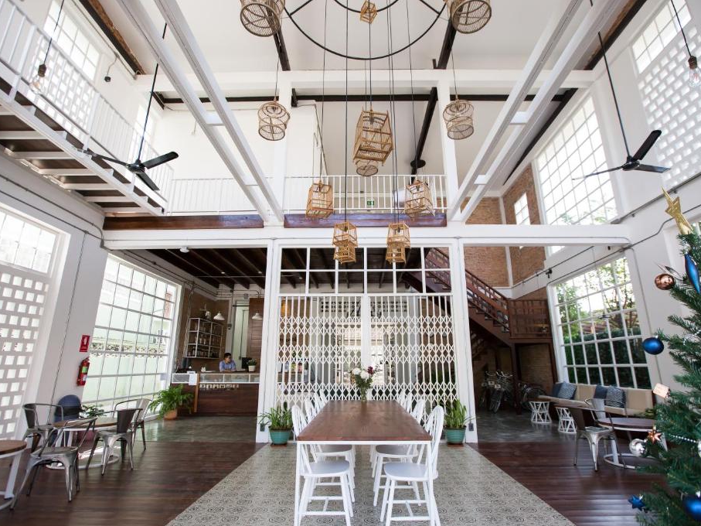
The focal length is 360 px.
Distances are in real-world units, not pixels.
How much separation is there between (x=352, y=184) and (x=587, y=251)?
5.71 metres

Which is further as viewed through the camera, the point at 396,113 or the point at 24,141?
the point at 396,113

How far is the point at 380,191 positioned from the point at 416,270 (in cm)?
493

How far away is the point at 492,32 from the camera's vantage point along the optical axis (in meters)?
6.20

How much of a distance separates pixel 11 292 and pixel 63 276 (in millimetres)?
713

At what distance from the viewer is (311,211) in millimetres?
4251

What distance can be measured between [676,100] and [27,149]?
8.77 metres

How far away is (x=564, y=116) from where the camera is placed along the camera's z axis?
7.65 meters

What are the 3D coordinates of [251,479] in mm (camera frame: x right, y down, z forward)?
(-1012, 2222, 3719)

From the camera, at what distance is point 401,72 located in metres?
6.87

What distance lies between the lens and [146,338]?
7903 mm

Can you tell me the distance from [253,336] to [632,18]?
34.4ft

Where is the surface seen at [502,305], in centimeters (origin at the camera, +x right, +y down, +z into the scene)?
(352, 99, 816)

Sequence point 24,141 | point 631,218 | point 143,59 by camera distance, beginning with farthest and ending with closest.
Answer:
point 143,59 > point 631,218 > point 24,141

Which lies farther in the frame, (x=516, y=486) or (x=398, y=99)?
(x=398, y=99)

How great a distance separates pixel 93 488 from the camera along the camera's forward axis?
3439 mm

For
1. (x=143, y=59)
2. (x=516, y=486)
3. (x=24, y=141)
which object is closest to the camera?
(x=516, y=486)

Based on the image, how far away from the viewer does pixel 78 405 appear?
17.7 ft

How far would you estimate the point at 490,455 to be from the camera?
455 cm

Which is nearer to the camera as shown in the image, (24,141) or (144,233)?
(24,141)

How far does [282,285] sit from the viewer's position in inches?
404

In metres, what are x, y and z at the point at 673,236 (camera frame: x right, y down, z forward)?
(4.77, -0.40, 5.14)

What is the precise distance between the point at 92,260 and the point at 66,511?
438 cm
